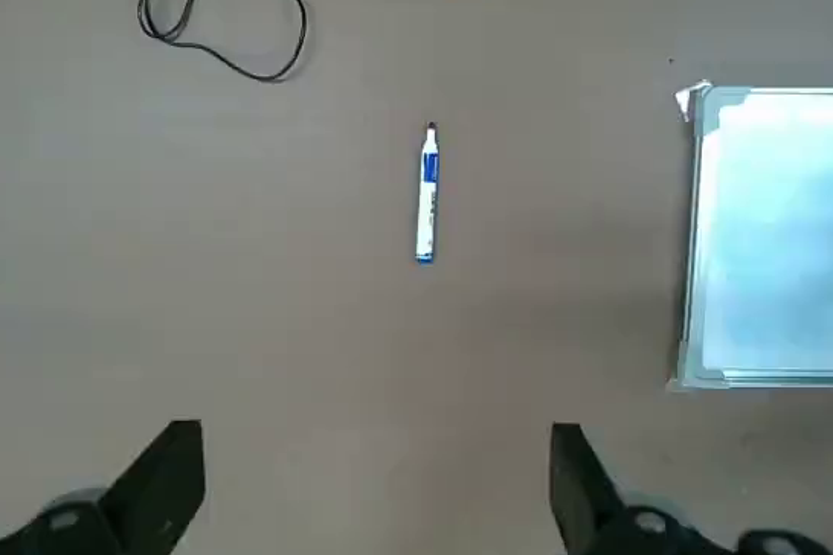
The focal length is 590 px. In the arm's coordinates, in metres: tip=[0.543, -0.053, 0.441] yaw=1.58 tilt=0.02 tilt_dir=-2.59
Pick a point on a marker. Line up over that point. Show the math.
Marker: pixel (430, 151)
Spot straight below the gripper: (415, 243)
Gap right in the image ≈ 0.016 m
Gap up in the image ≈ 0.091 m
Image right, in the arm's axes = (cos(yaw), sin(yaw)) = (cos(1.58), sin(1.58)) = (-0.009, 1.000)
Image up, in the arm's axes = (-sin(yaw), cos(yaw)) = (-1.000, -0.009)
Move = gap right * image right + gap up * image up = 0.016 * (-0.009, 1.000) + 0.091 * (-1.000, -0.009) = (-0.091, 0.015) m
Target = tip + move = (0.543, -0.053) + (-0.091, 0.015) = (0.452, -0.038) m
Length of the move = sqrt((-0.091)^2 + 0.015^2) = 0.092 m
Lined up before moving (within 0.02 m)? 0.092 >= 0.02, so no
